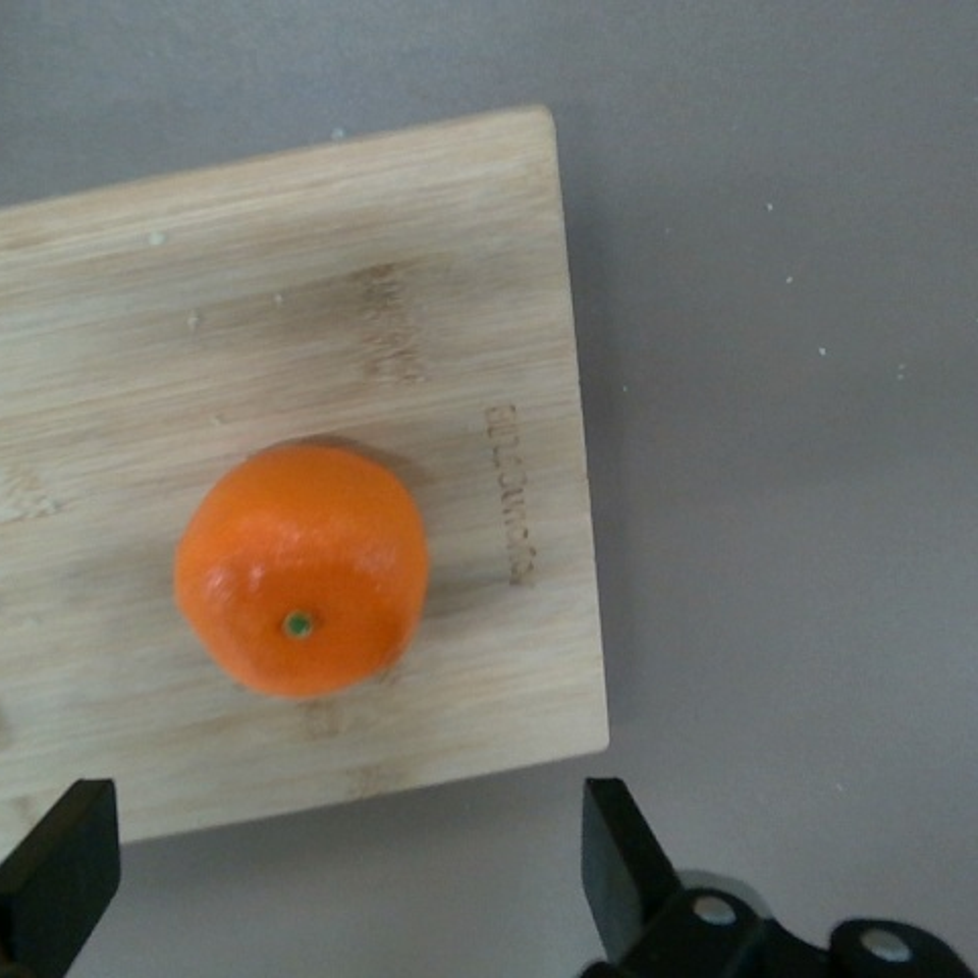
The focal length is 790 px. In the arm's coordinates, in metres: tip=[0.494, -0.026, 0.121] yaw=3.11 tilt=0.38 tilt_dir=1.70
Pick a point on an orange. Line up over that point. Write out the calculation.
Orange: at (302, 551)
Where the gripper would land: (349, 629)
Offset right in the image ≈ -0.011 m
Offset up in the image ≈ 0.024 m
Image right, in the arm's axes = (cos(yaw), sin(yaw)) = (cos(3.11), sin(3.11)) = (-1.000, 0.032)
Image up, in the arm's axes = (-sin(yaw), cos(yaw)) = (-0.032, -1.000)
Move = offset right × image right + offset up × image up = -0.011 × (-1.000, 0.032) + 0.024 × (-0.032, -1.000) = (0.010, -0.024) m
Target = tip + move = (0.494, -0.026) + (0.010, -0.024) = (0.504, -0.050) m
Length of the move = √(0.010² + (-0.024)²) = 0.026 m
Lined up before the move (within 0.02 m)? 0.026 ≥ 0.02, so no
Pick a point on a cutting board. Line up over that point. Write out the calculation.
Cutting board: at (31, 382)
Where the gripper would land: (349, 629)
Offset right in the image ≈ -0.092 m
Offset up in the image ≈ 0.056 m
Image right, in the arm's axes = (cos(yaw), sin(yaw)) = (cos(3.11), sin(3.11)) = (-1.000, 0.032)
Image up, in the arm's axes = (-sin(yaw), cos(yaw)) = (-0.032, -1.000)
Move = offset right × image right + offset up × image up = -0.092 × (-1.000, 0.032) + 0.056 × (-0.032, -1.000) = (0.090, -0.059) m
Target = tip + move = (0.494, -0.026) + (0.090, -0.059) = (0.584, -0.085) m
Length of the move = √(0.090² + (-0.059)²) = 0.108 m
Lined up before the move (within 0.02 m)? 0.108 ≥ 0.02, so no
